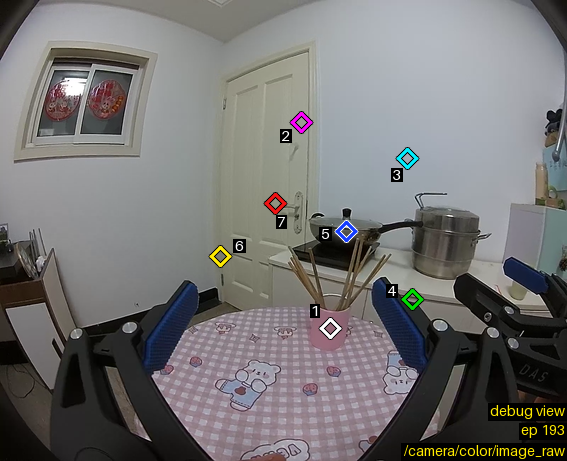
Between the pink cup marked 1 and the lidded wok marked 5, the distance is 423 mm.
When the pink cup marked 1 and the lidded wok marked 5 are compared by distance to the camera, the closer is the pink cup.
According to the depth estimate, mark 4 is 528 mm from the camera.
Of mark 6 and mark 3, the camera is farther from mark 6.
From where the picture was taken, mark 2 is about 1231 mm away.
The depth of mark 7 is 1405 mm.
